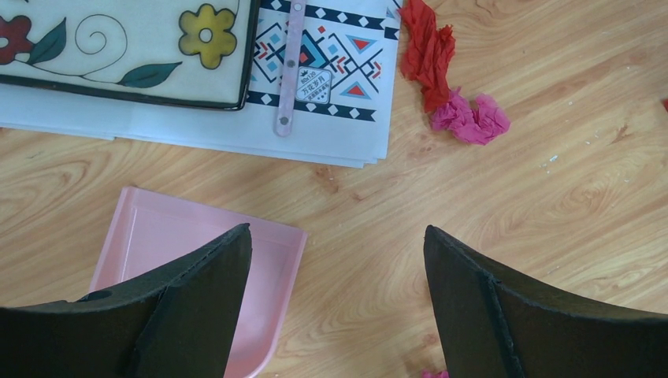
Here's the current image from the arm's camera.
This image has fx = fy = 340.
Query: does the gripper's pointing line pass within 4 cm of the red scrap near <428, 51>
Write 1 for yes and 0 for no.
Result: 0
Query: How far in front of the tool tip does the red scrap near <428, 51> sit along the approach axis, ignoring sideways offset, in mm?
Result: 186 mm
